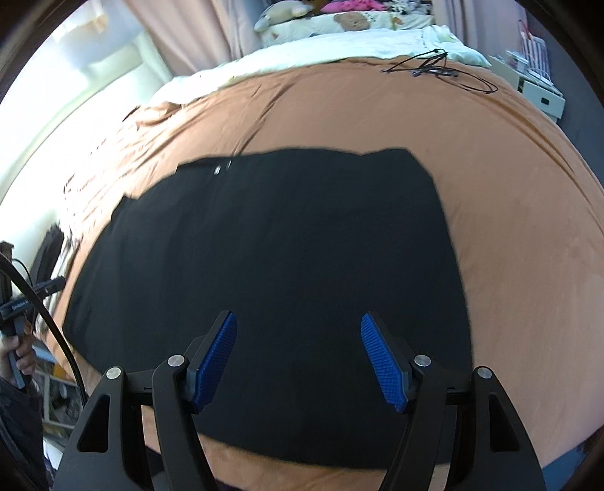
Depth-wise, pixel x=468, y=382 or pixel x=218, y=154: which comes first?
Pixel x=468, y=382.

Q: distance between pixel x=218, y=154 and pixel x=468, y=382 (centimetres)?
~43.5 centimeters.

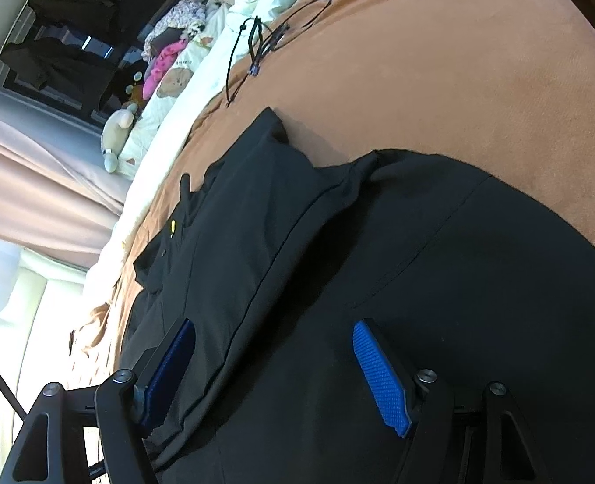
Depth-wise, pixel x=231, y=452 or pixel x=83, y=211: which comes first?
Pixel x=231, y=452.

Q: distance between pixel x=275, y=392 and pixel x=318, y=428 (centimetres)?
~3.6 centimeters.

